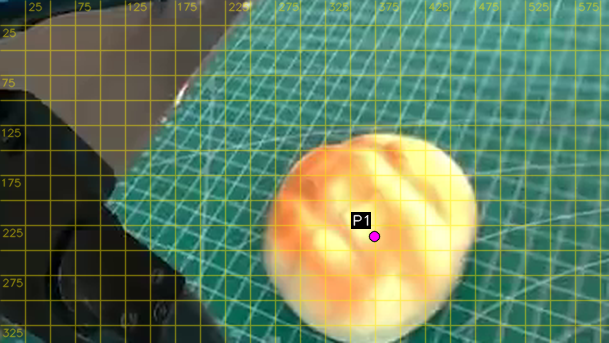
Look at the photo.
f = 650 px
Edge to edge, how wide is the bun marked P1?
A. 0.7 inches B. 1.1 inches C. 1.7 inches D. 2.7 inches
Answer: D. 2.7 inches
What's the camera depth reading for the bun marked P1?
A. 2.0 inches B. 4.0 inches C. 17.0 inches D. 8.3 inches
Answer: D. 8.3 inches
